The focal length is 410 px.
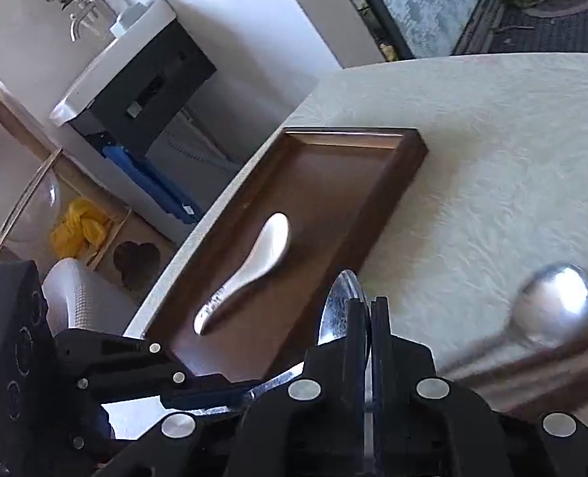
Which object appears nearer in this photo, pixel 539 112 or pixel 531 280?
pixel 531 280

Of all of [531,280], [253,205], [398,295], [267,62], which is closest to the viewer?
[531,280]

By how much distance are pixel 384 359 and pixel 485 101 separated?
0.31 meters

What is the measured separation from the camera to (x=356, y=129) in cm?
36.4

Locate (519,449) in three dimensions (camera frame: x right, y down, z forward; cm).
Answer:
(4.4, 4.5, 6.6)

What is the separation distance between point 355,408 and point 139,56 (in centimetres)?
101.8

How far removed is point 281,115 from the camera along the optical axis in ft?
3.53

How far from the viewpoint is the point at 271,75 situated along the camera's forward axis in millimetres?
940

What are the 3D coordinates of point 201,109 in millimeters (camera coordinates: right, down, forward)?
(-323, -423, 1309)

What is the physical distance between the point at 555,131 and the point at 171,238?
4.408ft

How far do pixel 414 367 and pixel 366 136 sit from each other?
294 mm

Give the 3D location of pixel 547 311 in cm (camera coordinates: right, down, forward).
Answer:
(13.4, 4.2, 18.7)

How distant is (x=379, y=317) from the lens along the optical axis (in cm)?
11.0

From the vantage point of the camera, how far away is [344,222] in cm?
33.5

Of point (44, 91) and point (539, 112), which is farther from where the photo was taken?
point (44, 91)

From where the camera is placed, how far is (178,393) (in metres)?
0.21

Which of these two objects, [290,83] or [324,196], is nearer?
[324,196]

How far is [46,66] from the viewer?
103.4 cm

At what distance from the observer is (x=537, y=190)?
0.24m

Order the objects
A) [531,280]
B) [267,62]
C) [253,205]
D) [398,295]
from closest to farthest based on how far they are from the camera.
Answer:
1. [531,280]
2. [398,295]
3. [253,205]
4. [267,62]

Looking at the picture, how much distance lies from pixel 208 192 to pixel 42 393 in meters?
1.24

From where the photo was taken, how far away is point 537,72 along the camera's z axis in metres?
0.30

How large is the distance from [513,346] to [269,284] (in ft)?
0.67
